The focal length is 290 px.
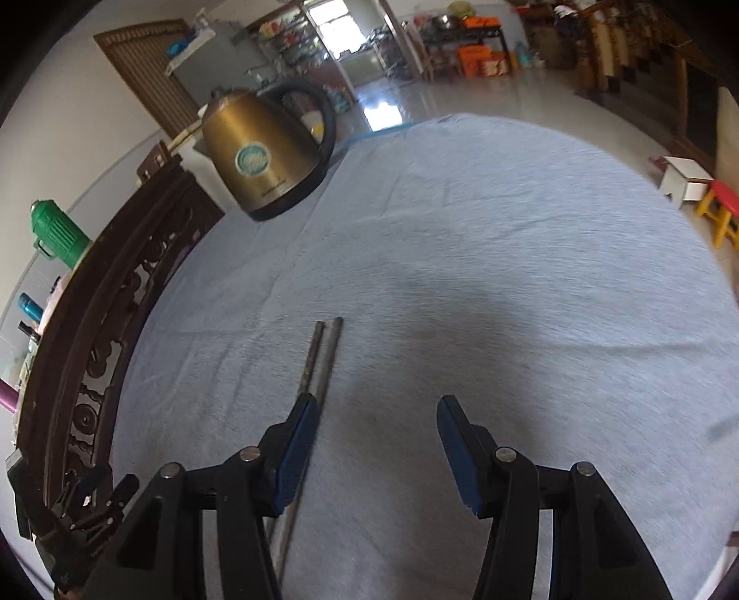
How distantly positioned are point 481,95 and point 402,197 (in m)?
2.838

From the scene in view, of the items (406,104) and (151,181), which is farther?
(406,104)

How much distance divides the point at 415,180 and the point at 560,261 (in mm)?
198

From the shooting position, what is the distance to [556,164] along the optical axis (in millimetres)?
235

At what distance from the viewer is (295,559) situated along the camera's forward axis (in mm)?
140

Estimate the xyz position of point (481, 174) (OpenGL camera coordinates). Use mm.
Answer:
(119, 168, -269)

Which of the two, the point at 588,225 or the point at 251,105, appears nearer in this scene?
the point at 588,225

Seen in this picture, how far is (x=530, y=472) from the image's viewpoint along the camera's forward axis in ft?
0.214

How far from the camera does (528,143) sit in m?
0.272

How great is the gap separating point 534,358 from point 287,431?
14.7 cm

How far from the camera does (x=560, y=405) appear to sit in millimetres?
136

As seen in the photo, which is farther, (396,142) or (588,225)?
(396,142)

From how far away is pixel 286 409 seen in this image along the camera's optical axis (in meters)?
0.208

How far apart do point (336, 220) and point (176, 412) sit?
0.302m

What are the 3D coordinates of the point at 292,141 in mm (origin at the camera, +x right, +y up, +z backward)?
(-122, 270, -341)

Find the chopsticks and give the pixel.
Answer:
(325,367)

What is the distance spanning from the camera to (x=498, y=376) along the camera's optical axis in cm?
16.1

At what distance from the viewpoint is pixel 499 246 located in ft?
0.690
